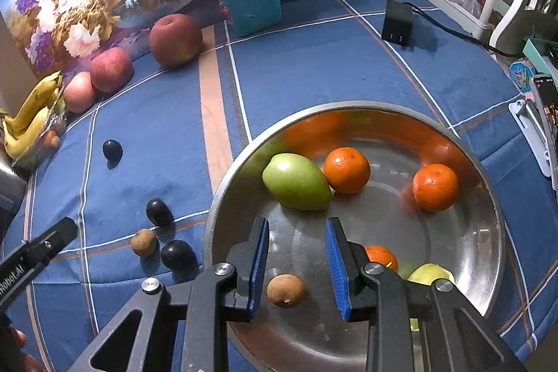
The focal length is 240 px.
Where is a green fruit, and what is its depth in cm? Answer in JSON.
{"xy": [291, 177], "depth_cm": 16.6}
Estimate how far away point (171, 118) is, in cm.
24.6
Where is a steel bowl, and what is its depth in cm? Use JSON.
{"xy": [313, 353], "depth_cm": 13.6}
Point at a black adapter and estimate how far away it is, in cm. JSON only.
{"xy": [397, 21], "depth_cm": 23.9}
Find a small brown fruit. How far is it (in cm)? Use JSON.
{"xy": [285, 290], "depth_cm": 14.5}
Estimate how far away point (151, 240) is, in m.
0.18
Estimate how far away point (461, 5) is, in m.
0.31
